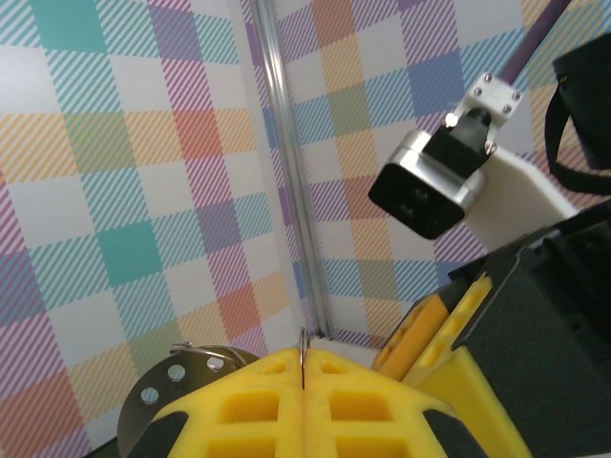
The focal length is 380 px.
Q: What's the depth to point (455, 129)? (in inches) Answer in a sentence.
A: Point (455, 129) lies at roughly 5.8 in from the camera.
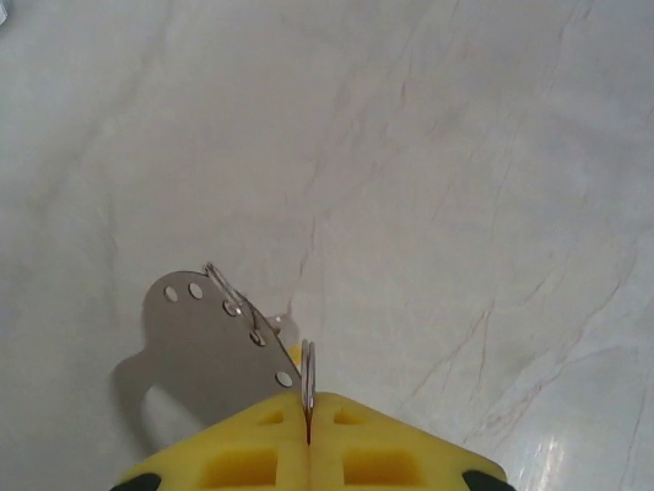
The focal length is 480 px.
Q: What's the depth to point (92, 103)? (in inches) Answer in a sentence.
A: Point (92, 103) lies at roughly 9.5 in from the camera.
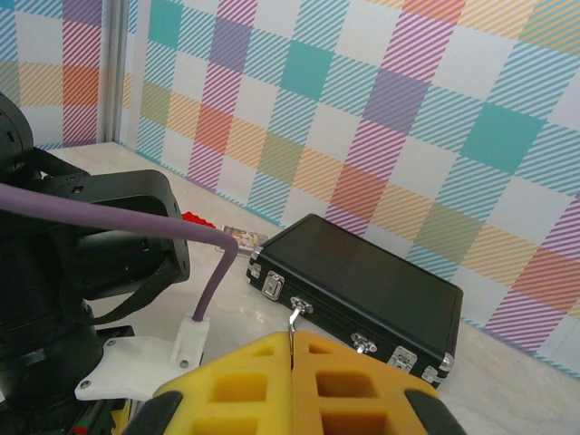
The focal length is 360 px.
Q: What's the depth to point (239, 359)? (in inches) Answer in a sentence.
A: Point (239, 359) lies at roughly 3.0 in from the camera.
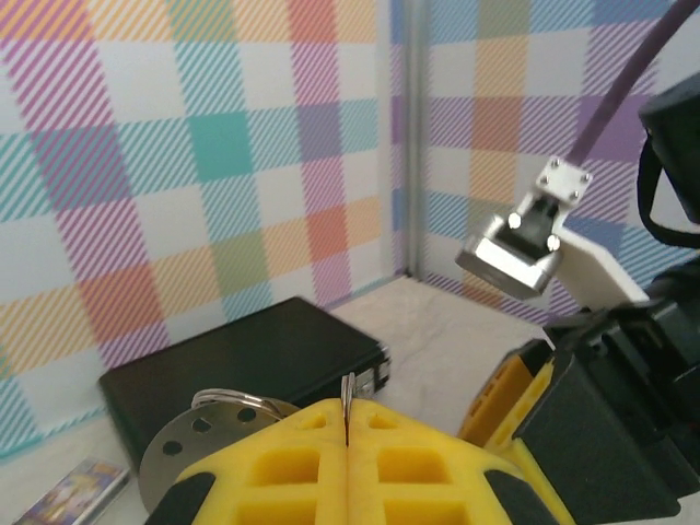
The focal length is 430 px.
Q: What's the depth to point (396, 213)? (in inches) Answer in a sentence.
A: Point (396, 213) lies at roughly 34.8 in from the camera.
